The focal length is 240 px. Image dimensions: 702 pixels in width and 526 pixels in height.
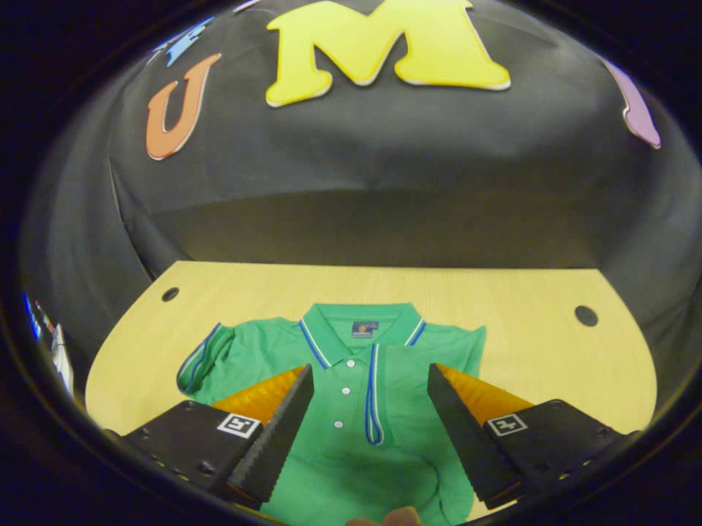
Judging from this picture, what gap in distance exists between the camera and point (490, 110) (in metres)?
0.19

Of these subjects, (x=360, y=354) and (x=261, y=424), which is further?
(x=360, y=354)

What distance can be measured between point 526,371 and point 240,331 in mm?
406

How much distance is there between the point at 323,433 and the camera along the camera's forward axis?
17.7 cm

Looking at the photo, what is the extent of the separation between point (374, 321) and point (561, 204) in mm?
360

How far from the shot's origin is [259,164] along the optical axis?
318 millimetres

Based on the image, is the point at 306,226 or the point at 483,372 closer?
the point at 483,372

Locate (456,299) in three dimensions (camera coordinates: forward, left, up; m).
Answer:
(0.339, -0.166, -0.066)

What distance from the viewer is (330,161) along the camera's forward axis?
11.58 inches

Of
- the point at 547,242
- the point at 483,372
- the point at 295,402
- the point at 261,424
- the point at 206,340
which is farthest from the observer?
the point at 547,242

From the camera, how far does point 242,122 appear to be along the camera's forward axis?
279 millimetres

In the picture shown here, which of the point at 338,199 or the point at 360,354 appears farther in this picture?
the point at 338,199

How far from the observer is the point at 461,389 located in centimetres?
9.6

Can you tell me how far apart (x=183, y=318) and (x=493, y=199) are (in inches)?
22.52

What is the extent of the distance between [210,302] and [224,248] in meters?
0.15

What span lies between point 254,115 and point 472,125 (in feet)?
1.02

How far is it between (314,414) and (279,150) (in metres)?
0.39

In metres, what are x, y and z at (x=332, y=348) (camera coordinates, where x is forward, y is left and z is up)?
(0.280, 0.025, -0.123)

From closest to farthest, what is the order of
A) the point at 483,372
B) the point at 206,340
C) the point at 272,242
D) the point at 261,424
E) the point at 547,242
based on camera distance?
the point at 261,424
the point at 483,372
the point at 206,340
the point at 547,242
the point at 272,242

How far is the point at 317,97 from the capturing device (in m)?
0.24

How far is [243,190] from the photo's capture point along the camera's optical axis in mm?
352

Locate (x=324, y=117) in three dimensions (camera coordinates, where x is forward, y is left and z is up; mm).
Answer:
(257, 41, 222)

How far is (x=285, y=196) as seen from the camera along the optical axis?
342 mm
